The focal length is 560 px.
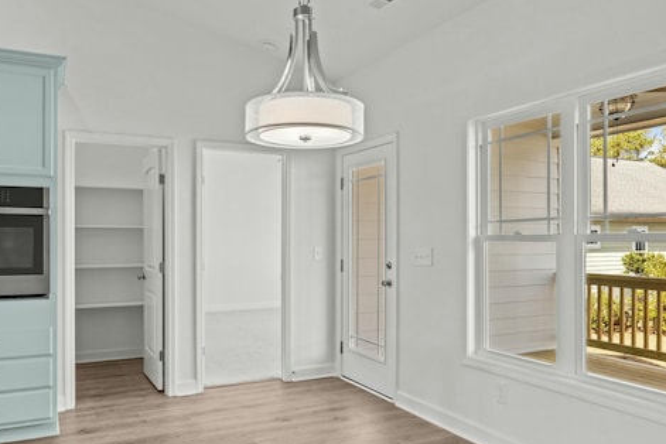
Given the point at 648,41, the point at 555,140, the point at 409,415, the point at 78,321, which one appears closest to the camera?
the point at 648,41

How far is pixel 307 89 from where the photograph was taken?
2.23 meters

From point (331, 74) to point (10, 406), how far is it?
3698 mm

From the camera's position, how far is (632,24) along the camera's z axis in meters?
2.72

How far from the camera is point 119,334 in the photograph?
591 centimetres

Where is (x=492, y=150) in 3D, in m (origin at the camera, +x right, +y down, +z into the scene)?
(1.03, -0.46, 3.66)

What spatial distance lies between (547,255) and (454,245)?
66 cm

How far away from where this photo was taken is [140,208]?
5.98 meters

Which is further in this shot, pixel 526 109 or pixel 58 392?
pixel 58 392

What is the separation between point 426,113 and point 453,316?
146 cm

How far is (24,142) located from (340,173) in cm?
268

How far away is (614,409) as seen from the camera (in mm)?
2776

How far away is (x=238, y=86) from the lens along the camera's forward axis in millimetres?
4916

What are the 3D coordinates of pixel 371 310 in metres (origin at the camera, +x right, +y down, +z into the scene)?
(0.33, 0.76, 4.80)

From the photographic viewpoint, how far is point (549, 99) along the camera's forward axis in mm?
3179

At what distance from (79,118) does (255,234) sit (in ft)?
12.1

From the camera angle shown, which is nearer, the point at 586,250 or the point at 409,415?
the point at 586,250

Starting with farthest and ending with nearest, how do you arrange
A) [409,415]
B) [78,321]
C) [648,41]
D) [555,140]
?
[78,321]
[409,415]
[555,140]
[648,41]

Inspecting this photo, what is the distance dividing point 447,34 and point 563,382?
2348mm

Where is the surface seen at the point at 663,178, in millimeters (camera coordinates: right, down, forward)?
(1568, -203, 2720)

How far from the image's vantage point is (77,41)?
430cm

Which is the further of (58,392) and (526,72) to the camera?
(58,392)

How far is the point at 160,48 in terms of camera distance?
15.1 ft
